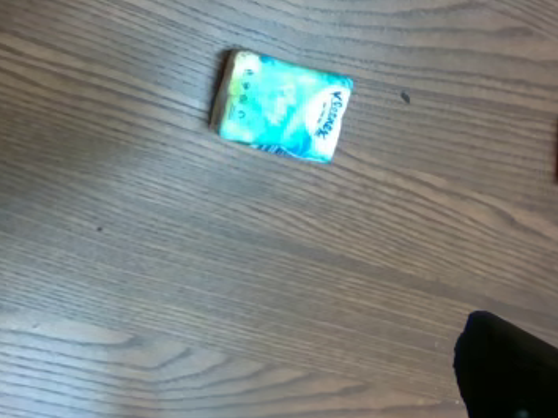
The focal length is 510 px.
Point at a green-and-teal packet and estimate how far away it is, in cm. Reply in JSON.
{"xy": [279, 101], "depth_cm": 29.8}
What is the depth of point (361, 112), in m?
0.341
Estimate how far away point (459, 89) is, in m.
0.351
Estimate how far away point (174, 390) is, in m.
0.354
